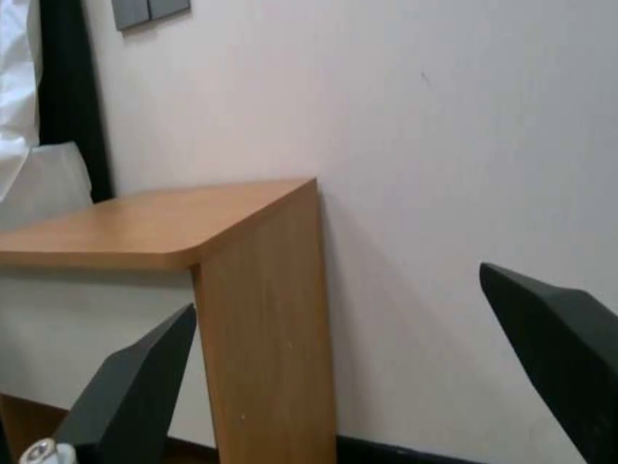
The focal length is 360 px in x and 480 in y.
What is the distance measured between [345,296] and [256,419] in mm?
261

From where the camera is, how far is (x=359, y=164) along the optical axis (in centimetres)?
57.1

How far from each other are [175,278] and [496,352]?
1.574ft

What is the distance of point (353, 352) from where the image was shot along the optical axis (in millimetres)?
641

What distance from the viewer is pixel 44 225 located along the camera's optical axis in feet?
1.69

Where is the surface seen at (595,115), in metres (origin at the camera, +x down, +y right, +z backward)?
(-0.111, 0.362, -0.441)

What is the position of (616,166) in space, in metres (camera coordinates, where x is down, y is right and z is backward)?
(-0.062, 0.390, -0.442)

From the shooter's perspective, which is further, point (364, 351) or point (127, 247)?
point (364, 351)

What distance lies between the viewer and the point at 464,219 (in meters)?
0.53

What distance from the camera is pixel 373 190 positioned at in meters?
0.57

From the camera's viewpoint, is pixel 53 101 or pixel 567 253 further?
pixel 53 101

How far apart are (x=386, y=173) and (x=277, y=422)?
0.32 metres

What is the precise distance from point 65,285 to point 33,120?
0.40m

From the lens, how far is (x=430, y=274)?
1.840 feet

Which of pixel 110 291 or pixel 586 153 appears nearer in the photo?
pixel 110 291

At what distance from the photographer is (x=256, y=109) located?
62.3cm

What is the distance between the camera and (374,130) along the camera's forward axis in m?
0.55

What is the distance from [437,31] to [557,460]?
1.718 feet

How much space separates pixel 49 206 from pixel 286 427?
1.679 ft

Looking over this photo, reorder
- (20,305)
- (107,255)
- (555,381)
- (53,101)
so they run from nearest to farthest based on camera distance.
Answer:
(555,381) < (107,255) < (20,305) < (53,101)

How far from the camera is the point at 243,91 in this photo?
0.62 m

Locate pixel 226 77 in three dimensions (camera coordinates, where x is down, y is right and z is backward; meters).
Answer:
(-0.204, -0.145, -0.632)

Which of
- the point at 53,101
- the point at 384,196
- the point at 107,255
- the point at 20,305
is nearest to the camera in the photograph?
the point at 107,255
